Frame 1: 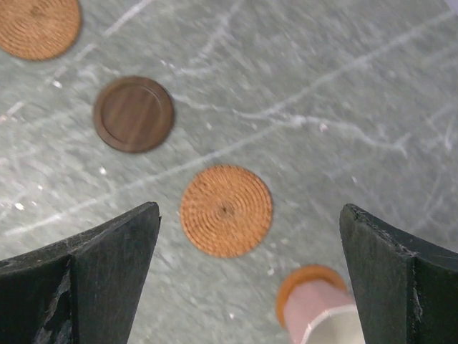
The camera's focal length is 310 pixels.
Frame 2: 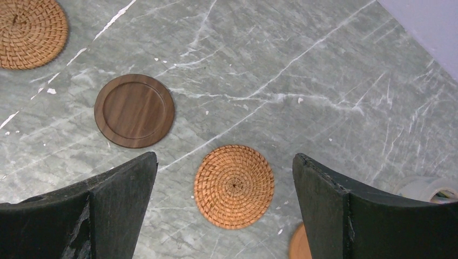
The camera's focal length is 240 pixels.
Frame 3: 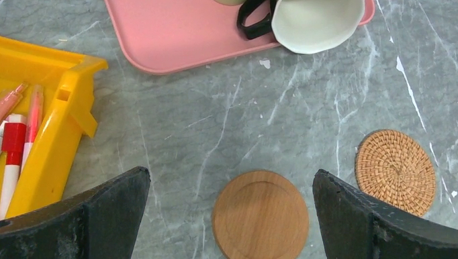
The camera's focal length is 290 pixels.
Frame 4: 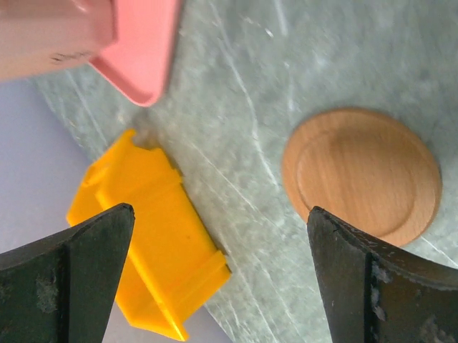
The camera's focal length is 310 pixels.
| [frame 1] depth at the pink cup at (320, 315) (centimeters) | 25 |
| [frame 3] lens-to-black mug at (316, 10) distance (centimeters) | 30 |
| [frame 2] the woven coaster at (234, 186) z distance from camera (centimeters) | 30 |
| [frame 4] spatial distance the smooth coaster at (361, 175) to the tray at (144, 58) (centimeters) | 20 |
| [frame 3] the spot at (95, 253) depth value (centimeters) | 10 |
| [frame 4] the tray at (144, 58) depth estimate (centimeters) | 26 |
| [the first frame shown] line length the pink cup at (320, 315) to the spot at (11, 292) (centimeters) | 24 |
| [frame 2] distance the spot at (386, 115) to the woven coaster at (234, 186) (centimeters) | 29 |
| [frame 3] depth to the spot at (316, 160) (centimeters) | 29 |
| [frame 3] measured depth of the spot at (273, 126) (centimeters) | 30 |
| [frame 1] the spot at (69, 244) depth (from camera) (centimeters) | 10 |
